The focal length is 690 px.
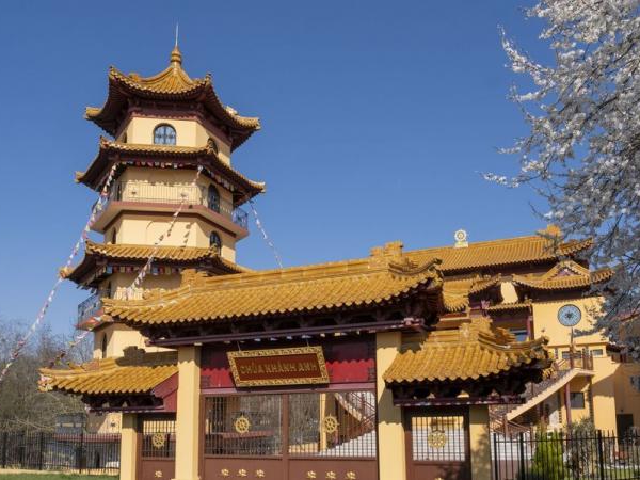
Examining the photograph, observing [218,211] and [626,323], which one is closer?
[626,323]

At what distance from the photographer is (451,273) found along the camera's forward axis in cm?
3968

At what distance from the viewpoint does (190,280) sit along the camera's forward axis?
55.8 ft

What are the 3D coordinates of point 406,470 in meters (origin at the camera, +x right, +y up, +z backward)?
(1.65, -4.40, -13.16)

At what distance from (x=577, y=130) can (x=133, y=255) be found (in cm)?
2124

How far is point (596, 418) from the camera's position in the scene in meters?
31.3

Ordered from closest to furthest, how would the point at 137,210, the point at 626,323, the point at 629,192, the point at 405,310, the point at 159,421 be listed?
the point at 629,192 → the point at 626,323 → the point at 405,310 → the point at 159,421 → the point at 137,210

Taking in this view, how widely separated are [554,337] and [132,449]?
24.7 meters

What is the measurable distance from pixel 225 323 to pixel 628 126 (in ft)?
31.8

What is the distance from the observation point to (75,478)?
72.2ft

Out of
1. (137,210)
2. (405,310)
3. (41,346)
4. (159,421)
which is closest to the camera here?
(405,310)

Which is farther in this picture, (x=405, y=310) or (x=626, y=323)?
(x=405, y=310)

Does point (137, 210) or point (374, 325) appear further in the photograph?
point (137, 210)

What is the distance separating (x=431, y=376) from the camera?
1250 cm

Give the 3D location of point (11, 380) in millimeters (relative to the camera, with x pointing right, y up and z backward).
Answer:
(-15705, -7134, -35259)

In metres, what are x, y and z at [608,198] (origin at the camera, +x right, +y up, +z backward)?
(3.32, 0.47, -7.94)

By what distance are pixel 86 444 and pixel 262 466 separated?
13330mm

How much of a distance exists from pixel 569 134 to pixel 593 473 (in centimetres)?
1492

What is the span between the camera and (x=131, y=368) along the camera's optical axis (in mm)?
16724

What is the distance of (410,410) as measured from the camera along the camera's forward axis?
528 inches

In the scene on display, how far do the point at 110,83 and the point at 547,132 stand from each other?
2279 cm

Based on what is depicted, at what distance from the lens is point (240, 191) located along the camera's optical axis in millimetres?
31376

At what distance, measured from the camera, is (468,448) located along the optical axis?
12.7 m
